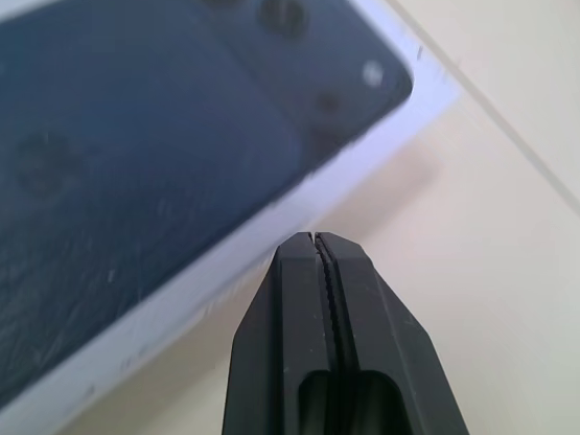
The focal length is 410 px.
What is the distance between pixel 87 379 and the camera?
87mm

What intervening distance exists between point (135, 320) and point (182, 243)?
20mm

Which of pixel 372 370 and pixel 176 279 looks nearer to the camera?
pixel 372 370

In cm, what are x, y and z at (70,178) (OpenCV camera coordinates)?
(-5.3, -0.9, 9.7)

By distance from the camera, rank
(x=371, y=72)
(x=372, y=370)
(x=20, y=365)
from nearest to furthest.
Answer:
(x=372, y=370), (x=20, y=365), (x=371, y=72)

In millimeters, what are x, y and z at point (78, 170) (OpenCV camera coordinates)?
(-51, -11, 98)

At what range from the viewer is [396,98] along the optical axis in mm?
121

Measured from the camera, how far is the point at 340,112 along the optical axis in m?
0.12

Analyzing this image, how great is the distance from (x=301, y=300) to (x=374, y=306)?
1.2cm

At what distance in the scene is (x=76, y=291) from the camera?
9.0cm

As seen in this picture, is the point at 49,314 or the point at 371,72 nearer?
the point at 49,314

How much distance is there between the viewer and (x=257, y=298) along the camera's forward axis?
2.87 inches

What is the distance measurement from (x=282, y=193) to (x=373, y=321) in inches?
1.87

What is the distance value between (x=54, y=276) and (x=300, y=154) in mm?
66

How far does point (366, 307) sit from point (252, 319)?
0.75 inches

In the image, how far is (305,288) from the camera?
0.234ft

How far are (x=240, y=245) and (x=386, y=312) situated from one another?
0.136ft

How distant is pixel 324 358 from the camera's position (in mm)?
61

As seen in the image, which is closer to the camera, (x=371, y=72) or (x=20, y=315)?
(x=20, y=315)

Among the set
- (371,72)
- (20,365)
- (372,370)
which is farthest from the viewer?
(371,72)

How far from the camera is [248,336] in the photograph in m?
0.07

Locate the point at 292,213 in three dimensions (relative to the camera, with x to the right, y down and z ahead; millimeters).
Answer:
(0, -1, 103)

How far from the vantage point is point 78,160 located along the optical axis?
0.324ft
